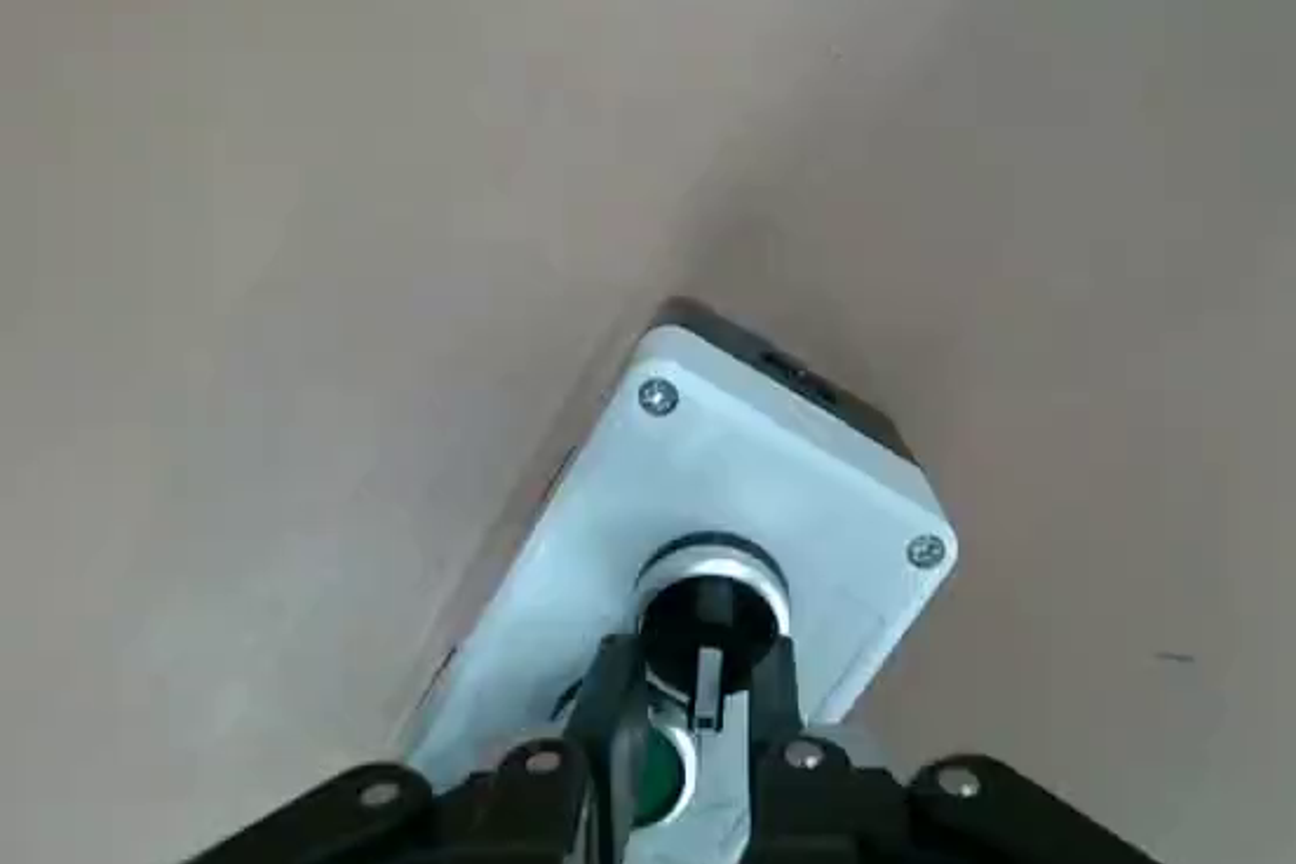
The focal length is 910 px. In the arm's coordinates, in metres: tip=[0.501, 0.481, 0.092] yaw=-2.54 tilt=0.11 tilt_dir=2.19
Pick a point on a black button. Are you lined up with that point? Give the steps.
Black button: pixel (698, 590)
Going straight down, the gripper lands at: (704, 674)
Gap right in the image ≈ -0.001 m
Gap up in the image ≈ 0.014 m
Image right, in the arm's axes = (cos(yaw), sin(yaw)) = (cos(-2.54), sin(-2.54)) = (-0.824, -0.566)
Image up, in the arm's axes = (-sin(yaw), cos(yaw)) = (0.566, -0.824)
Move = gap right * image right + gap up * image up = -0.001 * (-0.824, -0.566) + 0.014 * (0.566, -0.824) = (0.009, -0.011) m
Target = tip + move = (0.501, 0.481) + (0.009, -0.011) = (0.510, 0.470) m
Distance to move = sqrt(0.009^2 + (-0.011)^2) = 0.014 m
Lined up (within 0.02 m)? 0.014 < 0.02, so yes
